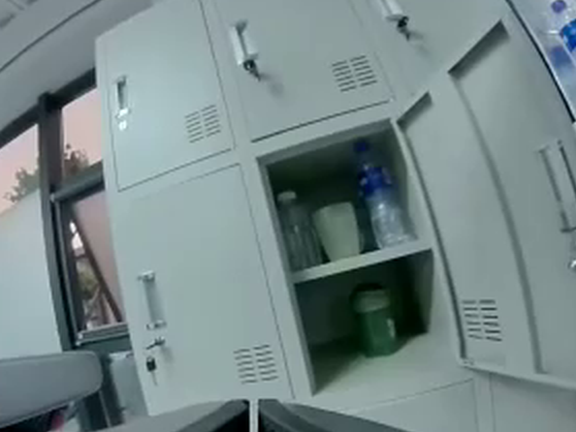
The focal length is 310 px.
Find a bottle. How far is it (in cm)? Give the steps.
Location: (298, 234)
Edges: (290, 191), (307, 268)
Span in pixels = sqrt((307 - 290)^2 + (268 - 191)^2) = 79 px
True span ≈ 17.1 cm
Distance = focal length * true span / span in pixels = 310 * 17.1 / 79 = 67.1 cm
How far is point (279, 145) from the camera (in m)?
0.524
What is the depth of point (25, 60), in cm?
135.8
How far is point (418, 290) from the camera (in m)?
0.647
